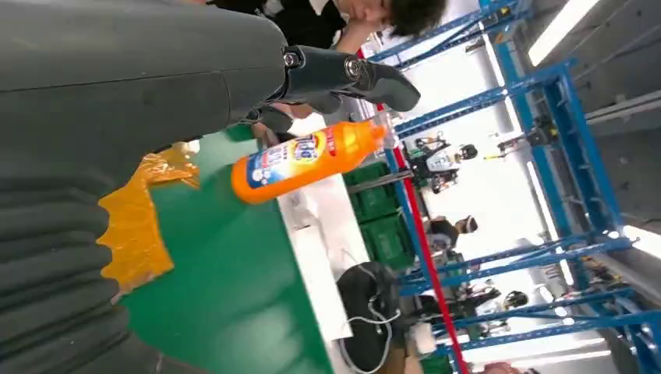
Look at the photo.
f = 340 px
- estimated depth of pixel (297, 14): 91.3 cm.
- estimated depth of pixel (247, 132): 70.4 cm.
- estimated depth of pixel (326, 34): 95.6 cm.
- estimated depth of pixel (316, 25): 93.5 cm.
- estimated depth of pixel (138, 180): 40.6 cm.
- Euclidean pixel (326, 34)–pixel (316, 25): 4.1 cm.
